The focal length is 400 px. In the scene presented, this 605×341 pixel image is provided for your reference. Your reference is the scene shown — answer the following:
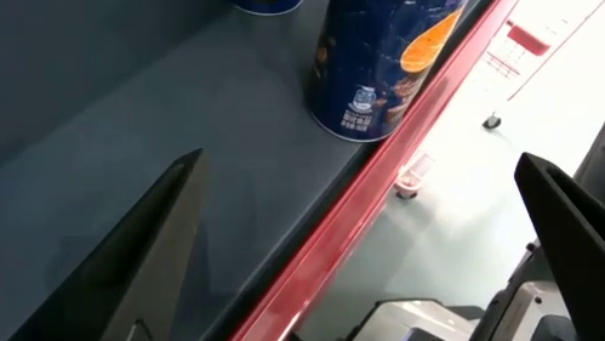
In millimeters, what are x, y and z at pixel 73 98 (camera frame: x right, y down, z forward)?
(-132, -41, 243)

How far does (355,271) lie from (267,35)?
1.01 m

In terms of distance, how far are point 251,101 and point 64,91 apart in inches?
4.20

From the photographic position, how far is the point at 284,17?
298 millimetres

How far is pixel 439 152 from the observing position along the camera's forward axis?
1.45 meters

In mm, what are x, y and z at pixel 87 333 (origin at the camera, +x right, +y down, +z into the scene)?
(-36, 27, 69)

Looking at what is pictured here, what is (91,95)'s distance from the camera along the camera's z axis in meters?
0.24

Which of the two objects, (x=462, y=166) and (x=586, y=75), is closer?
(x=462, y=166)

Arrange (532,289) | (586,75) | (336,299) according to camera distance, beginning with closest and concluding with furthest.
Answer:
1. (532,289)
2. (336,299)
3. (586,75)

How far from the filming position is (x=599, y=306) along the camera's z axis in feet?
0.27

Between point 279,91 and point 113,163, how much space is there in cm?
10.6

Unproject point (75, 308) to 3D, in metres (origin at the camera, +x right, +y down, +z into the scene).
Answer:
(-0.040, 0.025, 0.074)

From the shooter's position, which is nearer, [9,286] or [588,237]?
[588,237]

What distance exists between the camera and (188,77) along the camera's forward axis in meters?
0.26

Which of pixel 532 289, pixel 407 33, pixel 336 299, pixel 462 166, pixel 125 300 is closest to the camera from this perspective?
pixel 125 300

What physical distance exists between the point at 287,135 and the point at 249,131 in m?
0.02

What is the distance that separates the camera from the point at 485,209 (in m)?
1.39

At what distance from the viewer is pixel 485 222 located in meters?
1.36

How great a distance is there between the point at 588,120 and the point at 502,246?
2.707ft

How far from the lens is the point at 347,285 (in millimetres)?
1174

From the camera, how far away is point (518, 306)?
38.8 cm

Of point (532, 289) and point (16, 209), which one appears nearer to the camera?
point (16, 209)

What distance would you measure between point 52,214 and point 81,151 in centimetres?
3.8
